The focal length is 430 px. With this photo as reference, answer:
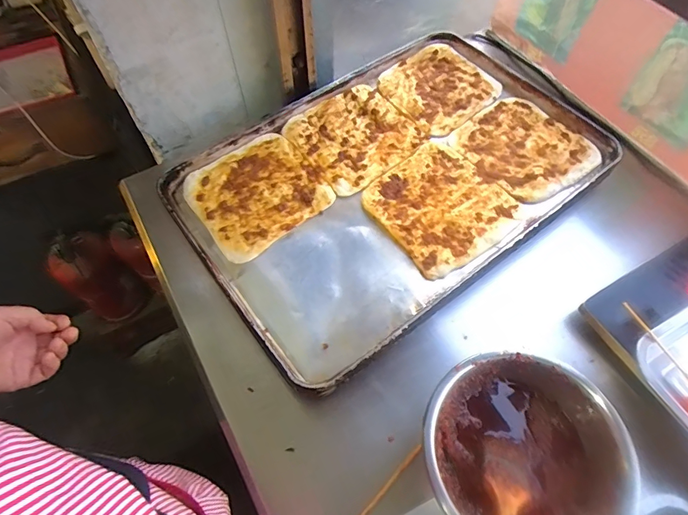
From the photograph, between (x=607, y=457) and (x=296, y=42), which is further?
(x=296, y=42)

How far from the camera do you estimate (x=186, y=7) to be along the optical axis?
597 millimetres

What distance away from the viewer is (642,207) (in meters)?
0.71

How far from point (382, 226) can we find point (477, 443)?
0.992 feet

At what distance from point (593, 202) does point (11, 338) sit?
0.79 m

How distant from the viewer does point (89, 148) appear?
82.4 centimetres

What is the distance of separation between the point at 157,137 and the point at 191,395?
34.10 inches

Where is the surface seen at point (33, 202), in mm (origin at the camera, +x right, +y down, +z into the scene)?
(-699, -123, 959)

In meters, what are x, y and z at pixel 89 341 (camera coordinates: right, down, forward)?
(-0.736, 0.244, 1.234)

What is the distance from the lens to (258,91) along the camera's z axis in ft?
2.46

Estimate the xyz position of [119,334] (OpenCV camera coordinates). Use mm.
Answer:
(-660, 228, 1256)

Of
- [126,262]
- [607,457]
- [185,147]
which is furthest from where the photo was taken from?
[126,262]

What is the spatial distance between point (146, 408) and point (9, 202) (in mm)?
682

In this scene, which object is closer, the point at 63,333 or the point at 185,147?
the point at 63,333

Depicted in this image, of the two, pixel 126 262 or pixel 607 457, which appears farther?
pixel 126 262

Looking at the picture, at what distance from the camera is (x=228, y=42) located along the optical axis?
0.67 metres

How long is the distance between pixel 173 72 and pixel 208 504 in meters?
0.59

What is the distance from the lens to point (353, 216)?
624 millimetres

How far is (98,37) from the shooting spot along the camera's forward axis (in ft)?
1.82

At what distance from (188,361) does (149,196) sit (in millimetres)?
790

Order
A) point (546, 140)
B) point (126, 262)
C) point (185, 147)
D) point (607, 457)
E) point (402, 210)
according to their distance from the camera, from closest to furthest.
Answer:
1. point (607, 457)
2. point (402, 210)
3. point (546, 140)
4. point (185, 147)
5. point (126, 262)

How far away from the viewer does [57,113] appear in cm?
76.8

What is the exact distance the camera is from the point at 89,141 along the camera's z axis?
2.687 ft
